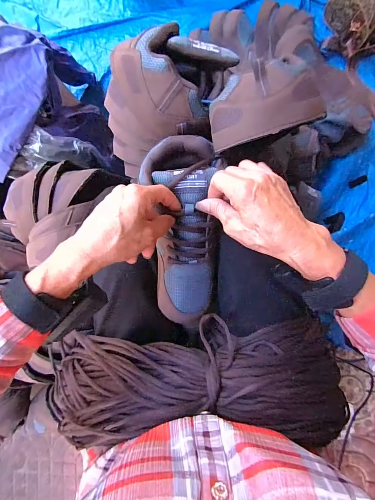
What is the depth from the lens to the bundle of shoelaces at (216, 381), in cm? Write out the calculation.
Edge pixels: (46, 400), (347, 400)
Real size across the line of sight ≈ 38.1 cm
Apparent size = 347 − 46 = 301 px
Focal length ≈ 270 px
Distance = focal length × real size / apparent size = 270 × 38.1 / 301 = 34.2 cm
